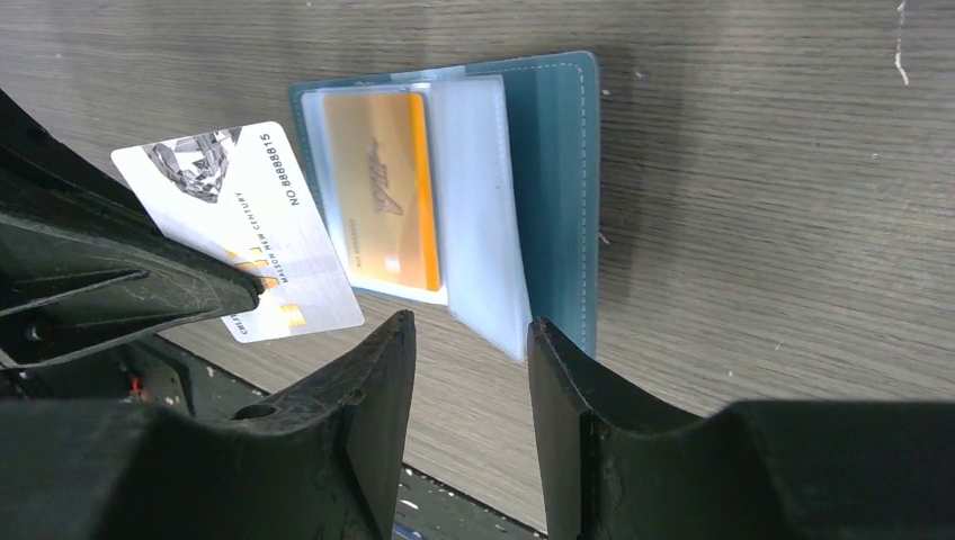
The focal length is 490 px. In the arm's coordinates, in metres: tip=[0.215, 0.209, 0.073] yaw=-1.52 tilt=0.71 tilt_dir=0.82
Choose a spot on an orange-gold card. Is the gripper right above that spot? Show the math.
Orange-gold card: at (376, 129)
Spot straight below the gripper: (507, 298)
Offset right in the picture: about -0.076 m
Offset up in the picture: about 0.049 m
Picture right, in the arm's axes = (cos(yaw), sin(yaw)) = (cos(-1.52), sin(-1.52)) = (0.051, -0.999)
Picture up, in the arm's axes = (-sin(yaw), cos(yaw)) = (0.999, 0.051)
Move = offset right * picture right + offset up * picture up = -0.076 * (0.051, -0.999) + 0.049 * (0.999, 0.051) = (0.045, 0.078) m
Target = tip + move = (0.215, 0.209) + (0.045, 0.078) = (0.260, 0.287) m
Length of the move = sqrt(0.045^2 + 0.078^2) = 0.090 m
Lined up (within 0.02 m)? 0.090 >= 0.02, so no
